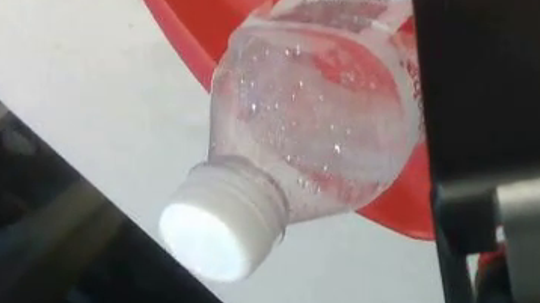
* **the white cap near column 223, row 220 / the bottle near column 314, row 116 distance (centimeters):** 4
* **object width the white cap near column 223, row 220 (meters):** 0.03
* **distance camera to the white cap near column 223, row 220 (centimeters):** 25
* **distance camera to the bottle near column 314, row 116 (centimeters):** 27
